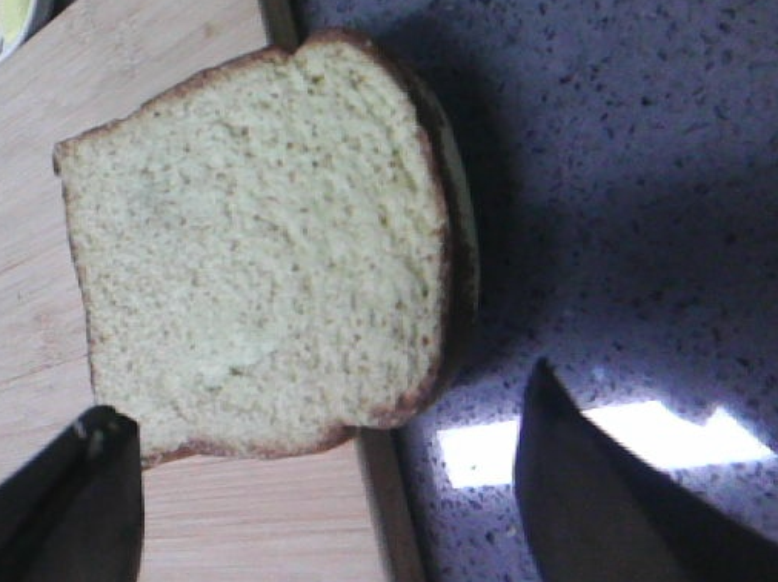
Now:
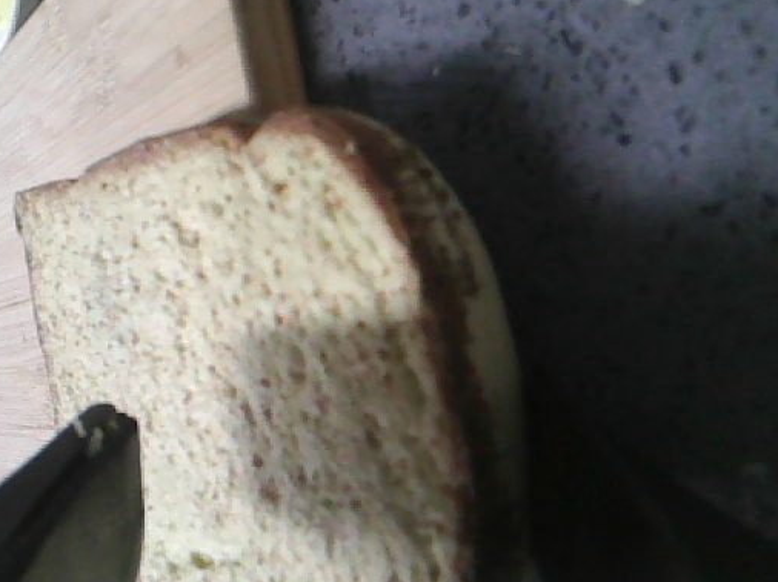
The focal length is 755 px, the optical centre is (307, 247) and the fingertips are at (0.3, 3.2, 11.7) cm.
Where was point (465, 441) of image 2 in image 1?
[444, 199]
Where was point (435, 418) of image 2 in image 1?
[425, 191]
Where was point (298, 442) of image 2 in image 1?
[329, 241]
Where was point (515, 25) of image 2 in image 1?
out of view
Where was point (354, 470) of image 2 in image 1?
[371, 244]
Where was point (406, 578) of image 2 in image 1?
[407, 299]
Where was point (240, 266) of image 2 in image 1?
[284, 138]
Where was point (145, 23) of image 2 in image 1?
[175, 11]
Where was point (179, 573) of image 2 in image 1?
[220, 385]
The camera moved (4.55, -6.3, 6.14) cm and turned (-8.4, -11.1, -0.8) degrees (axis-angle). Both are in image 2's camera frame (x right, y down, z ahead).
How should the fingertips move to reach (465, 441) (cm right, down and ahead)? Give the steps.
Match in image 1: (444, 199)
Lens distortion: small
Without the rotation = (444, 199) rotated by (8.4, 11.1, 0.8) degrees = (609, 83)
Disparity in y = 83 - 441 = -358 px
Pixels from centre = 83 - 247 = -164 px
Depth = (focal length × move down - pixels from centre × move ahead) / disparity = (755 × (-6.3) - (-164) × 6.14) / (-358) = (-4756.5 - (-1006.96)) / (-358) = -3749.54 / (-358) = 10.5 cm
Right of the camera = (x - centre x) × depth / focal length = (465 - 307) × 10.5 / 755 = 2.2 cm
Down from the camera = (y - centre y) × depth / focal length = (441 - 247) × 10.5 / 755 = 2.7 cm
From the fingertips = (right, down, depth) - fingertips = (2.2, 2.7, 10.5) - (0.3, 3.2, 11.7) = (1.9, -0.5, -1.2) cm
Would closing now pinch that exact spot? yes
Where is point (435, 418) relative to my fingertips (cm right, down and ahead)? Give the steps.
Match in image 1: (425, 191)
Lens distortion: small
Without the rotation = (425, 191) rotated by (8.4, 11.1, 0.8) degrees = (588, 74)
Disparity in y = 74 - 418 = -344 px
Pixels from centre = 74 - 247 = -173 px
Depth = (focal length × move down - pixels from centre × move ahead) / disparity = (755 × (-6.3) - (-173) × 6.14) / (-344) = (-4756.5 - (-1062.22)) / (-344) = -3694.28 / (-344) = 10.7 cm
Right of the camera = (x - centre x) × depth / focal length = (435 - 307) × 10.7 / 755 = 1.8 cm
Down from the camera = (y - centre y) × depth / focal length = (418 - 247) × 10.7 / 755 = 2.4 cm
From the fingertips = (right, down, depth) - fingertips = (1.8, 2.4, 10.7) - (0.3, 3.2, 11.7) = (1.5, -0.8, -1.0) cm
Would closing now pinch that exact spot? yes
